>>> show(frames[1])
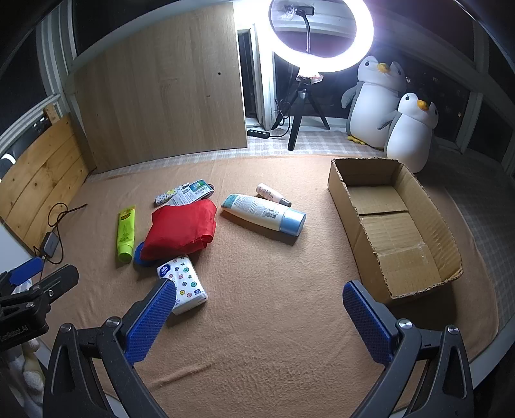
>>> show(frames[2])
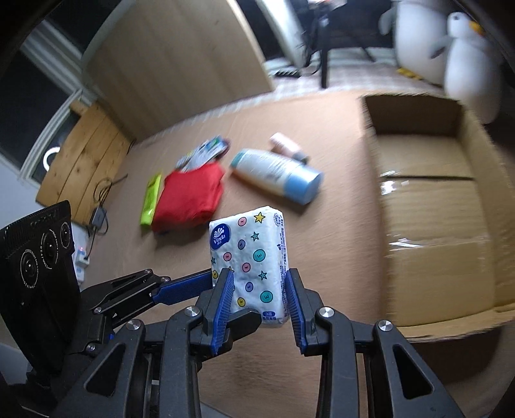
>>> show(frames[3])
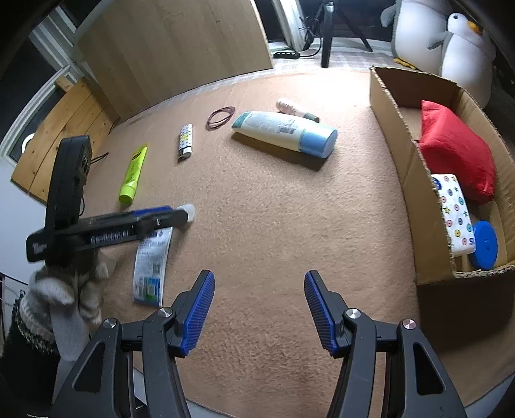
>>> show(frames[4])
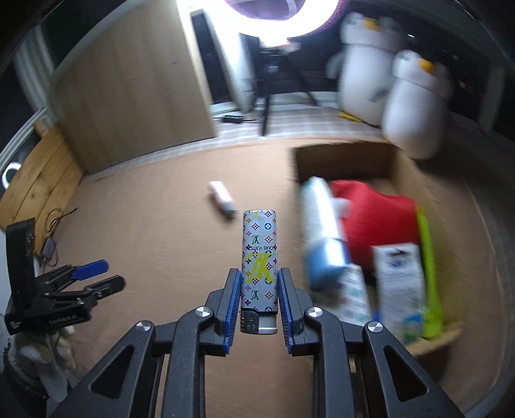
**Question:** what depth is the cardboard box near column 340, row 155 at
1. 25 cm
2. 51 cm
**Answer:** 1

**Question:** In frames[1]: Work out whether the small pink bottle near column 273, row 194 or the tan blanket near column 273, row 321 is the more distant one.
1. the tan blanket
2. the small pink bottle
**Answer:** 2

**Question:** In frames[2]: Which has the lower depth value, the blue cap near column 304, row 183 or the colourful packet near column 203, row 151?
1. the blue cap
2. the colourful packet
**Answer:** 1

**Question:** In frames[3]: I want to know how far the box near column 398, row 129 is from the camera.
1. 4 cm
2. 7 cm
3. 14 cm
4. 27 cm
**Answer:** 3

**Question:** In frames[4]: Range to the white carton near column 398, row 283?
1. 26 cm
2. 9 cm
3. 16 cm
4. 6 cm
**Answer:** 3

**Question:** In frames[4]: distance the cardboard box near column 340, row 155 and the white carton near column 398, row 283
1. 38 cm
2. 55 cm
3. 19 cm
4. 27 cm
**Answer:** 3

